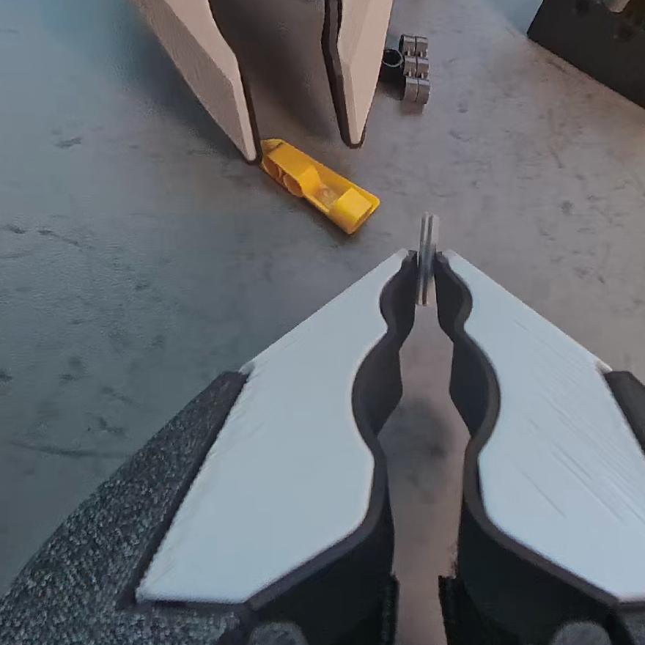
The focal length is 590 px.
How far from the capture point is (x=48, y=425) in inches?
5.91

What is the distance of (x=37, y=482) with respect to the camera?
0.146 m

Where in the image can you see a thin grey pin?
[426, 259]

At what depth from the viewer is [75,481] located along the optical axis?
0.147m

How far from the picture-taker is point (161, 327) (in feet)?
0.519

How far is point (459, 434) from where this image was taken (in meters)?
0.154

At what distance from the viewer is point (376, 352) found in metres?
0.100

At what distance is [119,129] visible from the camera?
0.572 feet

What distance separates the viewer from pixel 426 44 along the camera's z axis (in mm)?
183
